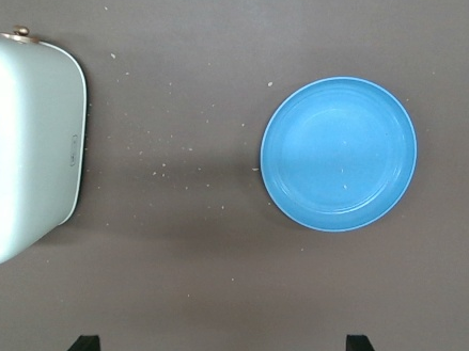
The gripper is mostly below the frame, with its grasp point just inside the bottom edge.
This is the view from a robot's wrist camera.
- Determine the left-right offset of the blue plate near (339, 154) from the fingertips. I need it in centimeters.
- 12.4 centimeters to the right
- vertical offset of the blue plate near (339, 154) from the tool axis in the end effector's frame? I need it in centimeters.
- 7.2 centimeters up
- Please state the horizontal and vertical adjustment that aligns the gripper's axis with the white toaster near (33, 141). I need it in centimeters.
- 19.8 centimeters to the left / 8.5 centimeters up
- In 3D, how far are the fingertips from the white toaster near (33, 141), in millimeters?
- 320 millimeters
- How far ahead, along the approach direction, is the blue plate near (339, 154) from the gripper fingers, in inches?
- 15.1 inches
